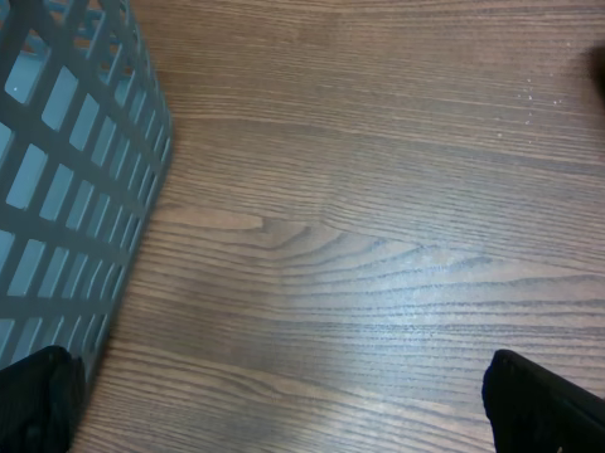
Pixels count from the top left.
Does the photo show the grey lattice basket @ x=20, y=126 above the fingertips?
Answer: yes
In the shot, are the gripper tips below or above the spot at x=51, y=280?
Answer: below
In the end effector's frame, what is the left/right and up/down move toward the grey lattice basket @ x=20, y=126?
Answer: left 10.1 centimetres, up 3.7 centimetres
